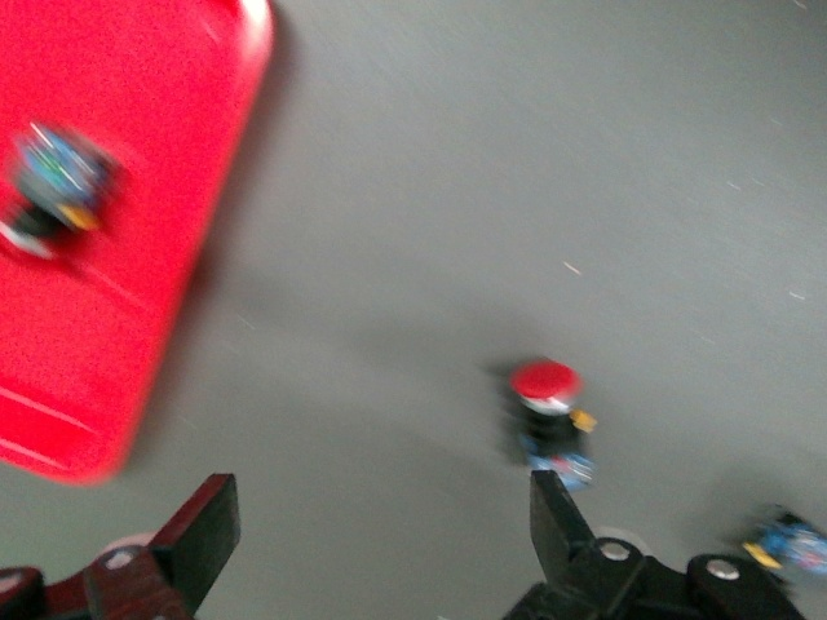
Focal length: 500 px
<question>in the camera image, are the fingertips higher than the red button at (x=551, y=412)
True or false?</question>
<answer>False</answer>
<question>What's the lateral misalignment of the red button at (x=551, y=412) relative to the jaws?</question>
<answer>9.2 cm to the right</answer>
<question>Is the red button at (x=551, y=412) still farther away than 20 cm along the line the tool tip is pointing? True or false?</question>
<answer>False</answer>
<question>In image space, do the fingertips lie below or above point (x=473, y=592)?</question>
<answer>Above</answer>
